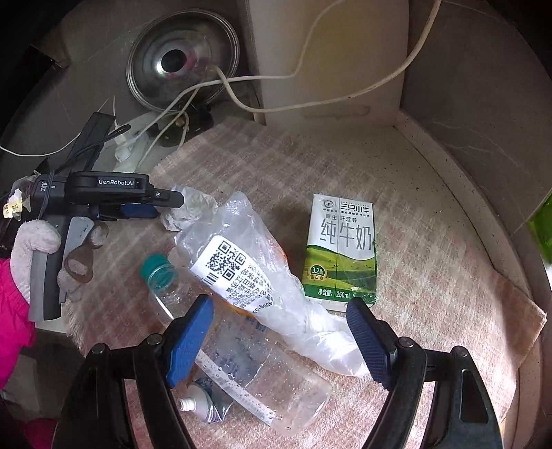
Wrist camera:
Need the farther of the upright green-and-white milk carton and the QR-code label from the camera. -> The upright green-and-white milk carton, by depth.
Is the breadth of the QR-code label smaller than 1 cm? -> No.
